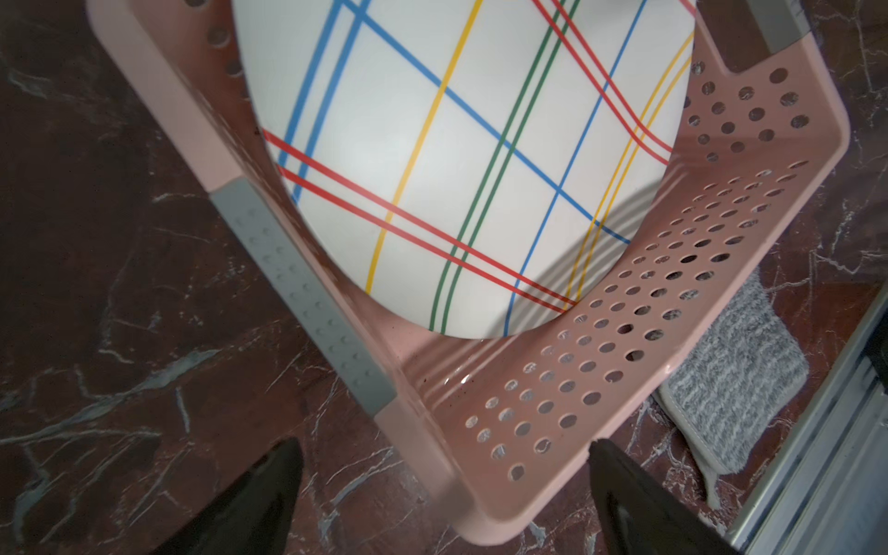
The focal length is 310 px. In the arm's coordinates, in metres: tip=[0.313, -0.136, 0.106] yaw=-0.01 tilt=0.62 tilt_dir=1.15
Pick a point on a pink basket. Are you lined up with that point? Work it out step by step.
Pink basket: at (491, 415)
Spot straight below the gripper: (434, 437)
Gap right in the image ≈ 0.046 m
Gap up in the image ≈ -0.013 m, after correcting for the viewing angle (in raw pixels, the point is above the landing spot)
Image right, in the arm's axes = (cos(yaw), sin(yaw)) = (cos(-0.01), sin(-0.01)) = (1.000, -0.010)
Image up, in the arm's axes = (-sin(yaw), cos(yaw)) = (0.010, 1.000)
Move = gap right × image right + gap up × image up = 0.046 × (1.000, -0.010) + (-0.013) × (0.010, 1.000) = (0.046, -0.013) m
Goal = tip + move = (0.313, -0.136) + (0.046, -0.013) = (0.359, -0.149) m
Length of the move = √(0.046² + (-0.013)²) = 0.048 m
Lined up (within 0.02 m)? 0.048 ≥ 0.02, so no
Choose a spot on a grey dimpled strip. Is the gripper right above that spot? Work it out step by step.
Grey dimpled strip: at (242, 206)
Spot straight below the gripper: (434, 437)
Gap right in the image ≈ -0.061 m
Gap up in the image ≈ 0.070 m
Image right, in the arm's axes = (cos(yaw), sin(yaw)) = (cos(-0.01), sin(-0.01)) = (1.000, -0.010)
Image up, in the arm's axes = (-sin(yaw), cos(yaw)) = (0.010, 1.000)
Move = gap right × image right + gap up × image up = -0.061 × (1.000, -0.010) + 0.070 × (0.010, 1.000) = (-0.060, 0.071) m
Goal = tip + move = (0.313, -0.136) + (-0.060, 0.071) = (0.253, -0.065) m
Length of the move = √((-0.060)² + 0.071²) = 0.093 m
Lined up (within 0.02 m)? 0.093 ≥ 0.02, so no
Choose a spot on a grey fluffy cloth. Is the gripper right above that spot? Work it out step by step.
Grey fluffy cloth: at (741, 374)
Spot straight below the gripper: (434, 437)
Gap right in the image ≈ 0.258 m
Gap up in the image ≈ -0.007 m, after correcting for the viewing angle (in raw pixels, the point is above the landing spot)
Image right, in the arm's axes = (cos(yaw), sin(yaw)) = (cos(-0.01), sin(-0.01)) = (1.000, -0.010)
Image up, in the arm's axes = (-sin(yaw), cos(yaw)) = (0.010, 1.000)
Move = gap right × image right + gap up × image up = 0.258 × (1.000, -0.010) + (-0.007) × (0.010, 1.000) = (0.258, -0.010) m
Goal = tip + move = (0.313, -0.136) + (0.258, -0.010) = (0.571, -0.146) m
Length of the move = √(0.258² + (-0.010)²) = 0.258 m
Lined up (within 0.02 m)? 0.258 ≥ 0.02, so no
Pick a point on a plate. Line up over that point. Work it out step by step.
Plate: at (470, 176)
Spot straight below the gripper: (434, 437)
Gap right in the image ≈ 0.027 m
Gap up in the image ≈ 0.102 m
Image right, in the arm's axes = (cos(yaw), sin(yaw)) = (cos(-0.01), sin(-0.01)) = (1.000, -0.010)
Image up, in the arm's axes = (-sin(yaw), cos(yaw)) = (0.010, 1.000)
Move = gap right × image right + gap up × image up = 0.027 × (1.000, -0.010) + 0.102 × (0.010, 1.000) = (0.028, 0.102) m
Goal = tip + move = (0.313, -0.136) + (0.028, 0.102) = (0.341, -0.034) m
Length of the move = √(0.028² + 0.102²) = 0.106 m
Lined up to begin with (within 0.02 m)? 0.106 ≥ 0.02, so no
